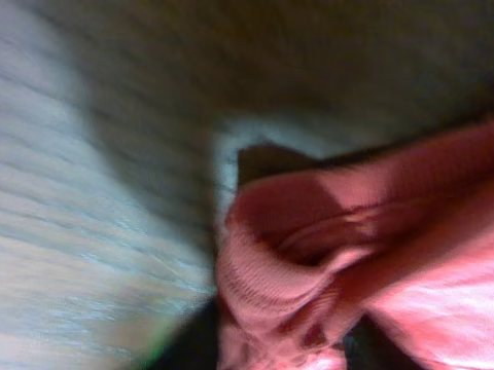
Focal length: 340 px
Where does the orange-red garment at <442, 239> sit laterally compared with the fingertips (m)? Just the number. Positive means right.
+0.036
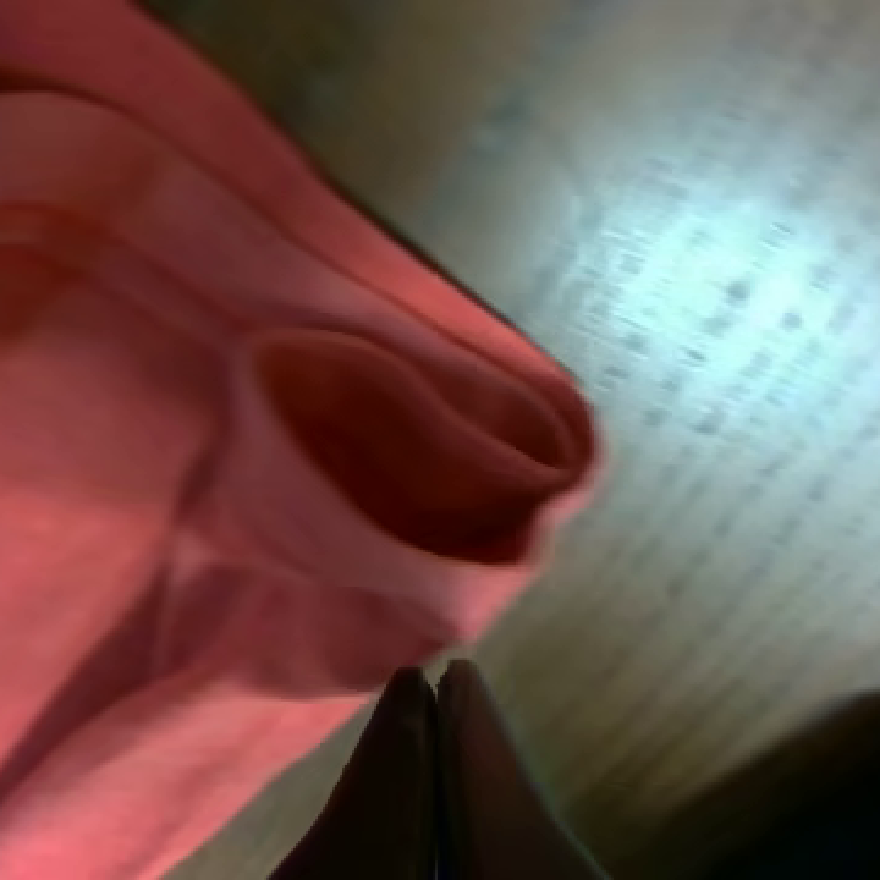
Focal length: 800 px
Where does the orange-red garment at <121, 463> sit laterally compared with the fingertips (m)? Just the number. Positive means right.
-0.039
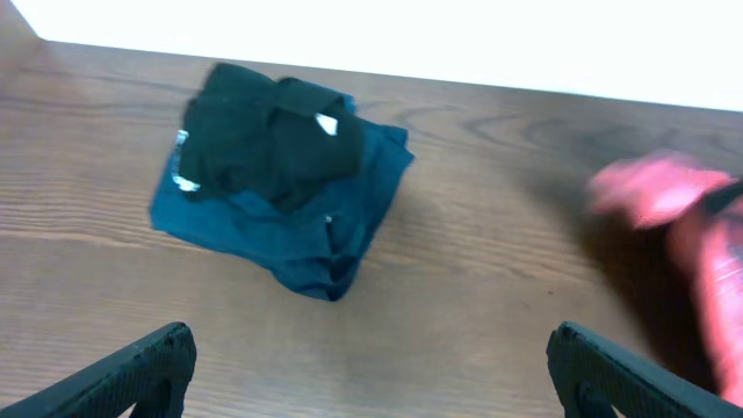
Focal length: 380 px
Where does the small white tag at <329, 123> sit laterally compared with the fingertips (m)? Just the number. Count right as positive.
-0.055
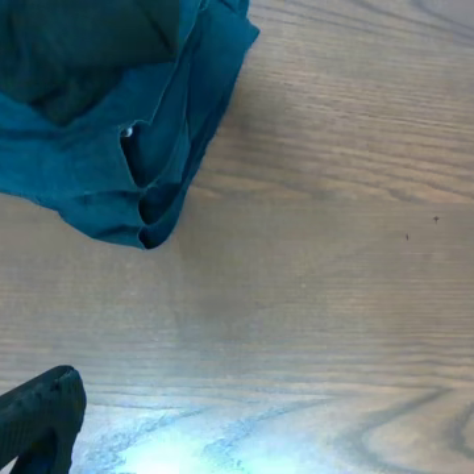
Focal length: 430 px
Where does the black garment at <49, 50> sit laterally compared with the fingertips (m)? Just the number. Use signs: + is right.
-0.157
